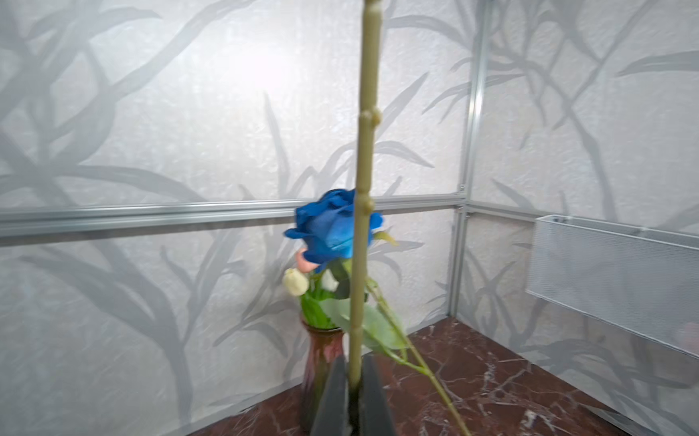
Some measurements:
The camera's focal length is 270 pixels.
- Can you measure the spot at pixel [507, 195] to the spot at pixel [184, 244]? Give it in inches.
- 32.9 inches
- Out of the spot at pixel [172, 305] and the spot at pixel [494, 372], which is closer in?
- the spot at pixel [172, 305]
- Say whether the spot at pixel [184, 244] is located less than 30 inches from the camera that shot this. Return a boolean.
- true
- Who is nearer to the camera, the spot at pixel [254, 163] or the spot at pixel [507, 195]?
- the spot at pixel [254, 163]
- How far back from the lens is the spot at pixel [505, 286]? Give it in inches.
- 32.3 inches
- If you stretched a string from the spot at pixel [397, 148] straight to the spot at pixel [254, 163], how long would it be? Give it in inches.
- 14.9 inches
